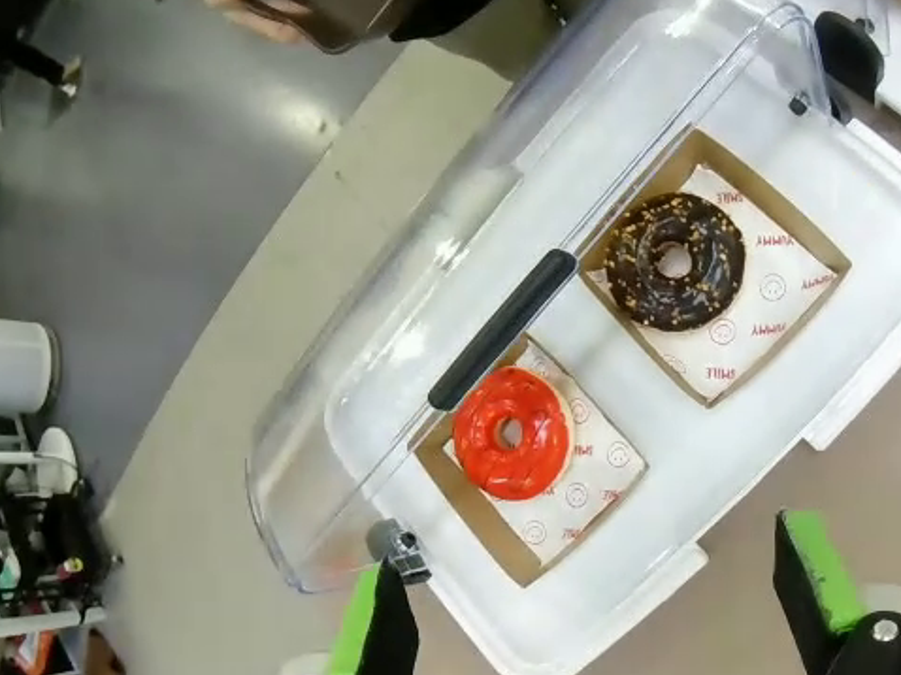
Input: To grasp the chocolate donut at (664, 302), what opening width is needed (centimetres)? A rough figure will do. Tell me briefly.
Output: Side to side, the width of the chocolate donut at (664, 302) is about 9 cm.
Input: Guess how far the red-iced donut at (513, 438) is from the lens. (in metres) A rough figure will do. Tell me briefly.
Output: The z-distance from the camera to the red-iced donut at (513, 438) is 0.49 m.
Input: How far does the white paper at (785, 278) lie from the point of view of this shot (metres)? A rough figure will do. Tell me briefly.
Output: The white paper at (785, 278) has a depth from the camera of 0.43 m.
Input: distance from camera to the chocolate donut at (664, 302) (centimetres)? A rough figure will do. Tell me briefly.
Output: The distance from the camera to the chocolate donut at (664, 302) is 44 cm.
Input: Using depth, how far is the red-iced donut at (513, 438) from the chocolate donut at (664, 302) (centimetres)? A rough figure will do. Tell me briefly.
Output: From the red-iced donut at (513, 438) to the chocolate donut at (664, 302) it is 14 cm.
